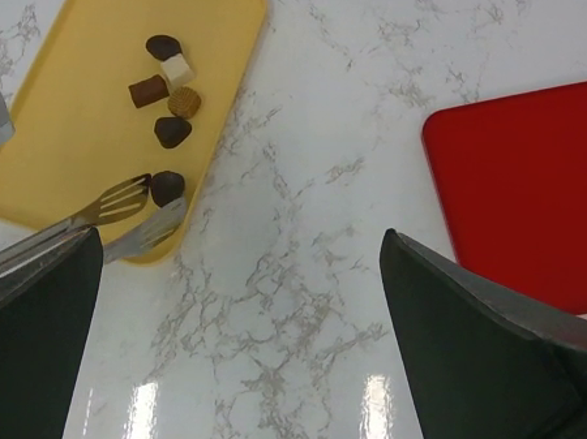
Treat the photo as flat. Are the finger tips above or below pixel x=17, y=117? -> The finger tips appear below pixel x=17, y=117 in the photo.
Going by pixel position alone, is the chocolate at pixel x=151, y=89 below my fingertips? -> No.
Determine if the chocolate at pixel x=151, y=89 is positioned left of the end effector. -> Yes.
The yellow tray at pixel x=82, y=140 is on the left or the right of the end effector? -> For the yellow tray, it's left.
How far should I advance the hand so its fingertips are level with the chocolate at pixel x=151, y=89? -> Around 30.4 cm to go.
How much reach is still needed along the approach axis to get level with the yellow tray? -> 27.0 cm ahead.
